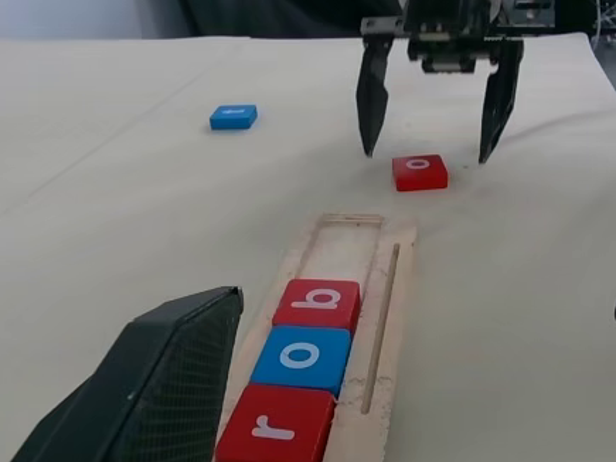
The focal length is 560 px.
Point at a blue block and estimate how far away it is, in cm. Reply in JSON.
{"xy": [300, 356], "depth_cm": 19.3}
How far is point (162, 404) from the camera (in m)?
0.066
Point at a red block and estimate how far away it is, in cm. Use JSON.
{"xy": [275, 434], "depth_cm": 16.4}
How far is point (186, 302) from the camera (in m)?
0.088
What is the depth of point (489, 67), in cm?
50.7
